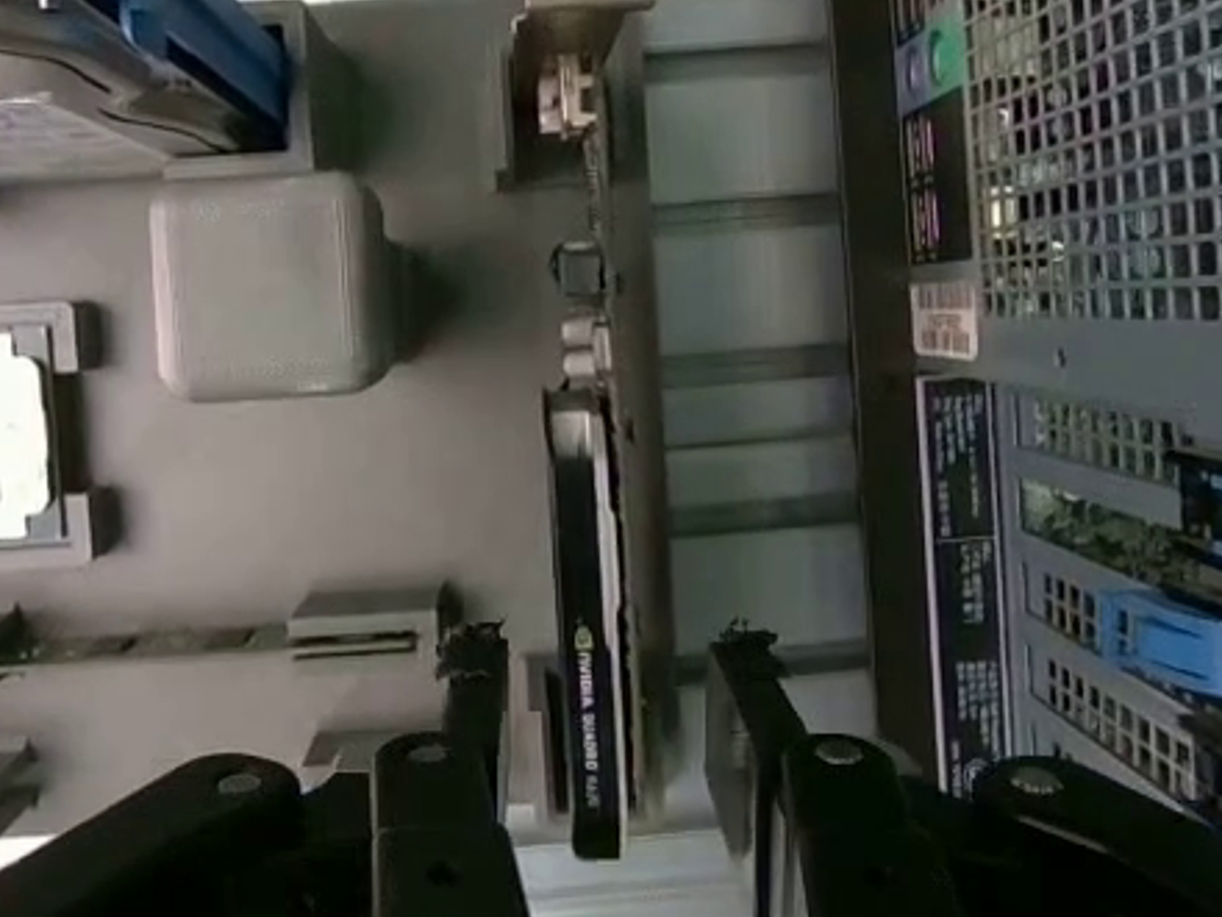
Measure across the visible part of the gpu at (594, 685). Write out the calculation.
Actual size ≈ 9.0 cm
Edges: (577, 394), (605, 857)
Size in pixels = sqrt((605 - 577)^2 + (857 - 394)^2) = 464 px
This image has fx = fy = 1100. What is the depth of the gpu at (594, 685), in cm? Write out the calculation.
Depth = focal length * actual size / size in pixels = 1100 * 9.0 / 464 = 21.3 cm
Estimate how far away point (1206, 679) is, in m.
0.151
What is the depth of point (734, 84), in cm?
27.9
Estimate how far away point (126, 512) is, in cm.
27.5
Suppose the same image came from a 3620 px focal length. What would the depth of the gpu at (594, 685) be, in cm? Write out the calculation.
Depth = focal length * actual size / size in pixels = 3620 * 9.0 / 464 = 70.2 cm
